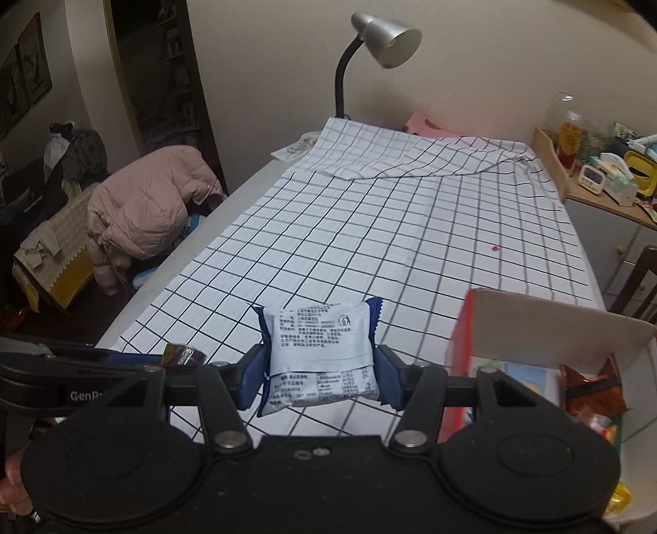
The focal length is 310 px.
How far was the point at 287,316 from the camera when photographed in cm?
14.7

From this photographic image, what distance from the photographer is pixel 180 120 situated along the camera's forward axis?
9.419ft

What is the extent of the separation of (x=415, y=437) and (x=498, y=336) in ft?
0.99

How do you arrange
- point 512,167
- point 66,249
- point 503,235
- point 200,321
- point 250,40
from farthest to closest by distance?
point 66,249, point 250,40, point 512,167, point 503,235, point 200,321

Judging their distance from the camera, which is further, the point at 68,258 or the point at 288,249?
the point at 68,258

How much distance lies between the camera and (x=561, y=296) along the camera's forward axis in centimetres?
37.8

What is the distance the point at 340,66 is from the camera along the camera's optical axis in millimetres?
706

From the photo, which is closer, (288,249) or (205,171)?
(288,249)

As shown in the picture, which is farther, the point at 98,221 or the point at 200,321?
the point at 98,221

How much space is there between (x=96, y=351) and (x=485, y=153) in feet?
2.88

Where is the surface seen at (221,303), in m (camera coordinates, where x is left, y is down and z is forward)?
(0.152, 0.036, 0.439)

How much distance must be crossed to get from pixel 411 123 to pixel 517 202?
458 mm

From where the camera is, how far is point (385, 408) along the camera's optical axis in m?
0.31

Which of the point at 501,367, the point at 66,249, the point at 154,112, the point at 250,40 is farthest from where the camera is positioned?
the point at 154,112

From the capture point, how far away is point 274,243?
530 mm

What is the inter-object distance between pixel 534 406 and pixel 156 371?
0.11m

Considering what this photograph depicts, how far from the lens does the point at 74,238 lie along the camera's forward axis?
1359mm

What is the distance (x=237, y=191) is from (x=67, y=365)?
2.148ft

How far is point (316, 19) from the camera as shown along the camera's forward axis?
0.74 m

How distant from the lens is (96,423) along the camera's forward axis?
0.05m

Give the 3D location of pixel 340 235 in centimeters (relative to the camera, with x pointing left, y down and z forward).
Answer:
(-2.9, -7.7, 53.2)

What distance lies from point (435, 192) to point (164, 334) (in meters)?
0.59

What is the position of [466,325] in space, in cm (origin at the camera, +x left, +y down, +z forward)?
(-12.7, 4.1, 24.9)
